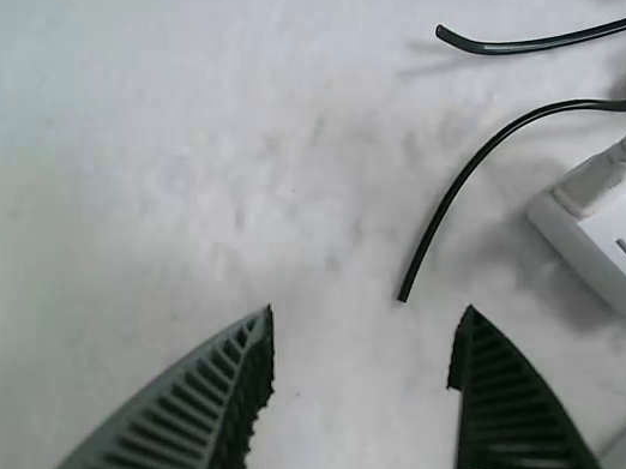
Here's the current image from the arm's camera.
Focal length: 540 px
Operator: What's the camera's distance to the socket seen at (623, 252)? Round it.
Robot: I'd estimate 17 cm.
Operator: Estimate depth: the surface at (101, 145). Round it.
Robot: Depth: 20 cm.
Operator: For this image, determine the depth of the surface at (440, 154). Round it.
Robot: The depth is 19 cm.
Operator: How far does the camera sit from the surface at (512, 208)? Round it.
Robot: Around 18 cm.
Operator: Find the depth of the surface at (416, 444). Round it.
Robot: Its depth is about 16 cm.
